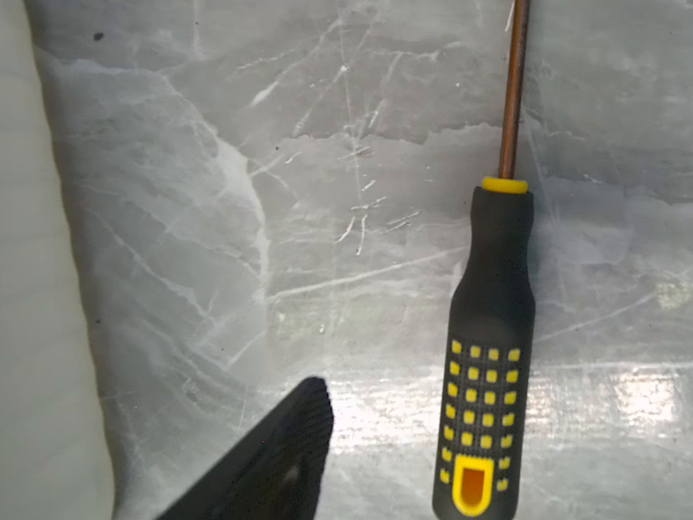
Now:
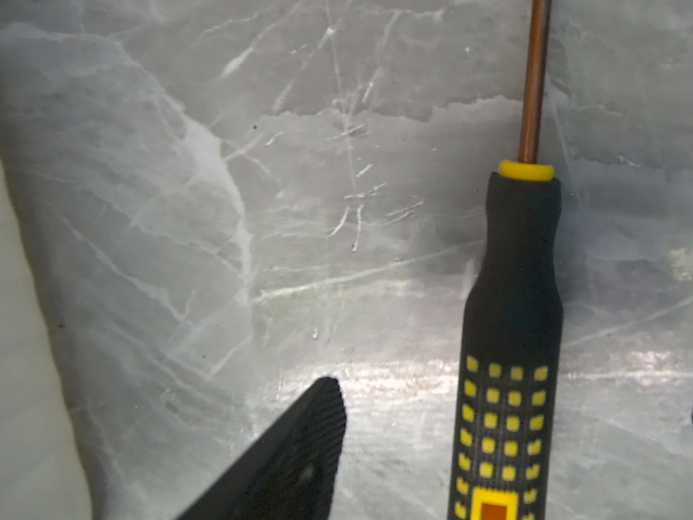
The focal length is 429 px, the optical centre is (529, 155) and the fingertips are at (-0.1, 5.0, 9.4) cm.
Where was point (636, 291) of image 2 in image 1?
[600, 291]
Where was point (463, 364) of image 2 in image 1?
[449, 350]
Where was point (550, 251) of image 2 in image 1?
[525, 255]
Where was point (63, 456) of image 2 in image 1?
[93, 441]
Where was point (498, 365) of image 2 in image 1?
[478, 347]
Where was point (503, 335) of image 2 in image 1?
[482, 323]
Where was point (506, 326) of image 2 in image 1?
[485, 316]
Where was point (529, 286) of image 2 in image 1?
[505, 283]
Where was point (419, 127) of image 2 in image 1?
[416, 149]
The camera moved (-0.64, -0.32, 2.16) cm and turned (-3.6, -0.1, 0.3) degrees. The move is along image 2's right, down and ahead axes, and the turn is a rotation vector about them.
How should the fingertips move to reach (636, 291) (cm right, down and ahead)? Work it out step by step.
Same point in image 1: (600, 291)
Lens distortion: small
Without the rotation = (600, 291) rotated by (3.6, 0.1, -0.3) degrees = (600, 262)
Disparity in x = 600 − 636 = -36 px
Pixels from centre = 600 − 529 = 71 px
Depth = (focal length × move right − pixels from centre × move ahead) ÷ disparity = (429 × (-0.64) − 71 × 2.16) ÷ (-36) = (-274.56 − 153.36) ÷ (-36) = -427.92 ÷ (-36) = 11.9 cm
Right of the camera ≈ 3.0 cm
Down from the camera ≈ 3.5 cm
From the fingertips = (right, down, depth) − fingertips = (3.0, 3.5, 11.9) − (-0.1, 5.0, 9.4) = (3.1, -1.5, 2.5) cm
Between the fingers? no
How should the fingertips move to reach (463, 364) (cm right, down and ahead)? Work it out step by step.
Same point in image 1: (449, 350)
Lens distortion: small
Without the rotation = (449, 350) rotated by (3.6, 0.1, -0.3) degrees = (453, 319)
Disparity in y = 319 − 364 = -45 px
Pixels from centre = 319 − 155 = 164 px
Depth = (focal length × move down − pixels from centre × move ahead) ÷ disparity = (429 × (-0.32) − 164 × 2.16) ÷ (-45) = (-137.28 − 354.24) ÷ (-45) = -491.52 ÷ (-45) = 10.9 cm
Right of the camera ≈ -1.7 cm
Down from the camera ≈ 5.0 cm
From the fingertips = (right, down, depth) − fingertips = (-1.7, 5.0, 10.9) − (-0.1, 5.0, 9.4) = (-1.6, 0.0, 1.5) cm
Between the fingers? maybe
